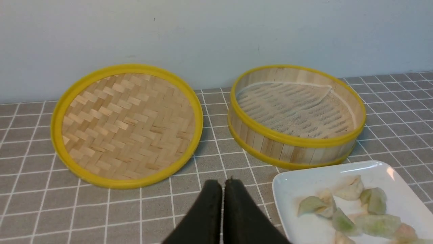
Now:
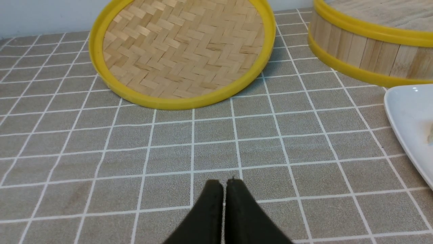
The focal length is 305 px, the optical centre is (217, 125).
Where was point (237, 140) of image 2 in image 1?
[174, 216]
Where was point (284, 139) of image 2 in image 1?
hidden
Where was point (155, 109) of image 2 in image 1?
[109, 188]
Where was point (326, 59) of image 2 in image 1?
[239, 142]
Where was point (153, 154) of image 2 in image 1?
[110, 232]
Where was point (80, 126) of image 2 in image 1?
[47, 207]
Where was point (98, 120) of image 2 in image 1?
[62, 200]
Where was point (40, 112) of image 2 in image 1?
[7, 193]
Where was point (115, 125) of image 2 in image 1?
[77, 205]
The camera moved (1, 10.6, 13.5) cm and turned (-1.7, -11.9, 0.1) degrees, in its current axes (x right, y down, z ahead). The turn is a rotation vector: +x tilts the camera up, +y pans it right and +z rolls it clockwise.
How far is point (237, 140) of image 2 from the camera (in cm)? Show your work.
Same point in image 1: (174, 216)
Lens distortion: small
With the camera's turn undone = (174, 216) rotated by (1.7, 11.9, -0.1) degrees = (238, 206)
Parallax in y = 206 - 140 = 66 px
Pixels from centre = 206 - 125 = 81 px
Depth = (focal length · move down - pixels from centre · move ahead) / parallax = (305 · 10.6 - 81 · 13.5) / 66 = (3233 - 1093.5) / 66 = 2139.5 / 66 = 32.4 cm
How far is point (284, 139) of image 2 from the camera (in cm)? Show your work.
Same point in image 1: hidden, so can't triangulate
Depth by eye ≈ 32.7 cm
